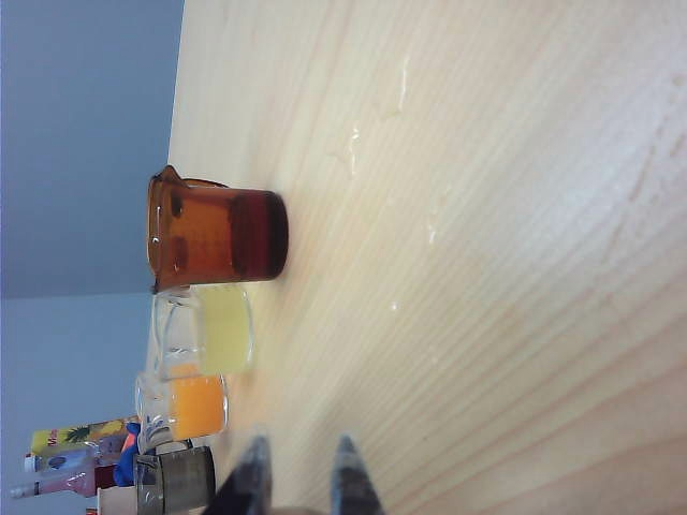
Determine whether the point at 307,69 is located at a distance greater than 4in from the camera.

Yes

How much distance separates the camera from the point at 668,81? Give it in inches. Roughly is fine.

Depth: 3in.

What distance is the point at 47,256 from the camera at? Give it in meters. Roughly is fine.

About 2.27m.

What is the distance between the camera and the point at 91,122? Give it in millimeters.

1690mm or so.

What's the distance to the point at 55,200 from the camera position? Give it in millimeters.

Looks like 2021mm.

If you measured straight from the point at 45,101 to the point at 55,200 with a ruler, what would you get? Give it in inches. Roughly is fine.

23in

